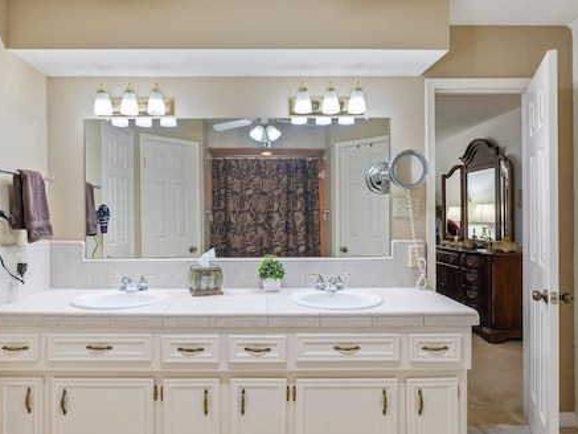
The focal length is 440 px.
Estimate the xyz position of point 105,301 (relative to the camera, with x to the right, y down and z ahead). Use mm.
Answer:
(-1004, 458, 2294)

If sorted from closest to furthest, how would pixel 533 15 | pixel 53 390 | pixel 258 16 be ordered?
pixel 53 390
pixel 258 16
pixel 533 15

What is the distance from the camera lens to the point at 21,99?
2293 millimetres

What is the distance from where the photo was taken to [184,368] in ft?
6.41

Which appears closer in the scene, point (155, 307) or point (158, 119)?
point (155, 307)

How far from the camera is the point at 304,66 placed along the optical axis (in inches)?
100

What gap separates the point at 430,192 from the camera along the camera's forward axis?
2739 millimetres

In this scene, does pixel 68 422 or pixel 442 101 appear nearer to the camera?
pixel 68 422

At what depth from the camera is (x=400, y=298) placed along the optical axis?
7.74 ft

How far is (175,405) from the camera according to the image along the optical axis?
196 cm

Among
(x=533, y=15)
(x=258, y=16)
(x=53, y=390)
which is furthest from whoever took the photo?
(x=533, y=15)

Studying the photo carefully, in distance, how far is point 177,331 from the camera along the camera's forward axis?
196 cm

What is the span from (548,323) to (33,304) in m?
2.48

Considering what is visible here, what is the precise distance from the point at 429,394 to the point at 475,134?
14.4ft

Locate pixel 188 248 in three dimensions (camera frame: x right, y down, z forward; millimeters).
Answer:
(-615, 191, 2615)

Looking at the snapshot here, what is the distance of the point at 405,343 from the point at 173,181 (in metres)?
1.58

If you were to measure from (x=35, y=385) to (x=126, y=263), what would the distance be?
2.78ft

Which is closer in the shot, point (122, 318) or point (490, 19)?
point (122, 318)

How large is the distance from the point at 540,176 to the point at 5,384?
2.83m

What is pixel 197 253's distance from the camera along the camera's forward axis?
2.62m

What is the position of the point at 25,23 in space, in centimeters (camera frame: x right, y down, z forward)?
(-134, -99, 218)

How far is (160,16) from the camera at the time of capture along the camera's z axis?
2238 millimetres

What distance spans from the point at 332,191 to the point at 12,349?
6.20 feet
